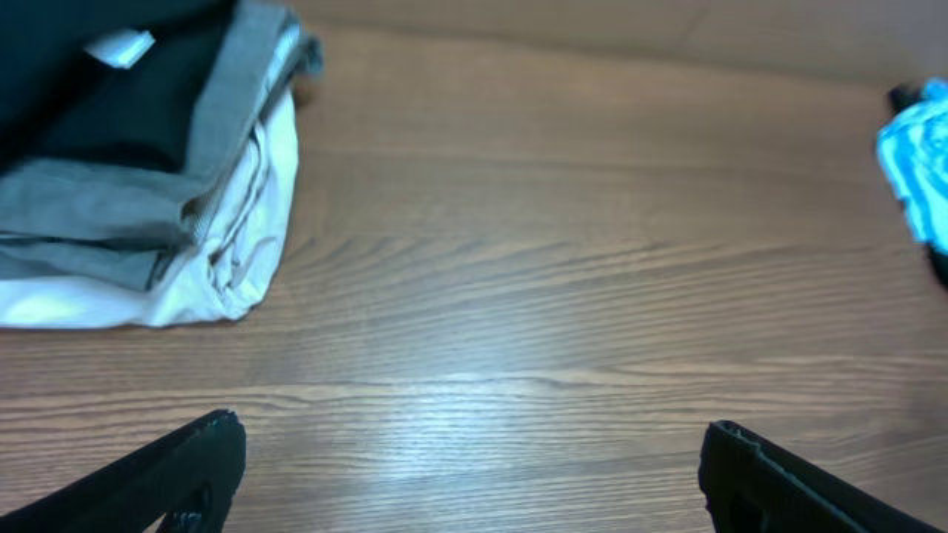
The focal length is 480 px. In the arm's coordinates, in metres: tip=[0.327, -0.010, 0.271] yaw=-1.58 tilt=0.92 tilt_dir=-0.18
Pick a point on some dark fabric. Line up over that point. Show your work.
Dark fabric: pixel (91, 111)
Spot straight below the gripper: (389, 478)
Offset right in the picture: about -0.194 m
Offset up in the picture: about 0.186 m
Picture right, in the arm's axes = (cos(yaw), sin(yaw)) = (cos(-1.58), sin(-1.58)) = (-0.009, -1.000)
Picture up, in the arm's axes = (-sin(yaw), cos(yaw)) = (1.000, -0.009)
Move = offset right * picture right + offset up * picture up = -0.194 * (-0.009, -1.000) + 0.186 * (1.000, -0.009) = (0.188, 0.192) m
New position = tip + move = (0.327, -0.010) + (0.188, 0.192) = (0.515, 0.182) m
Distance to move = sqrt(0.188^2 + 0.192^2) = 0.269 m
Already lined up (within 0.02 m)? 0.269 >= 0.02, so no
